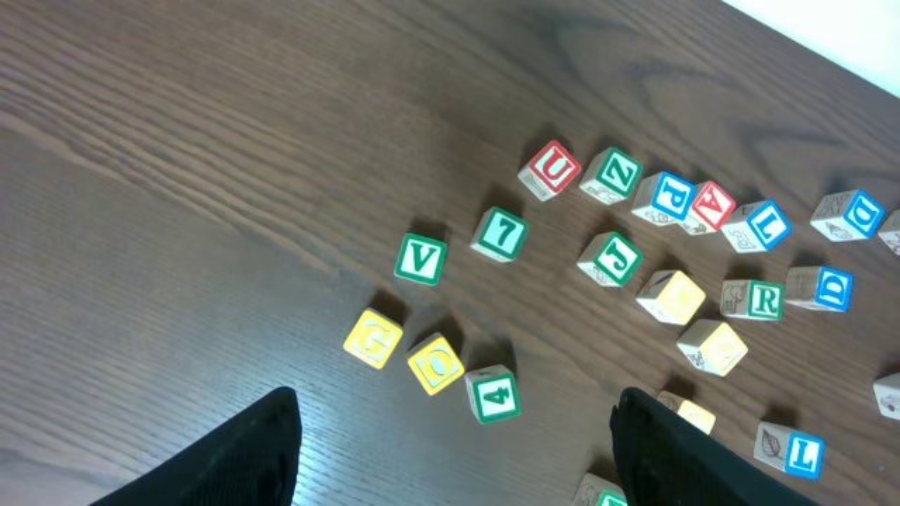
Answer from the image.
Horizontally in the image, which side of the green-edged cube at 423,252 is the gripper on? -> right
Say whether the yellow cube at 376,335 appears up or down from the green-edged cube at 423,252 in the image. -> down
As pictured, are the gripper fingers to the left or the right of the yellow cube at 376,335? -> right
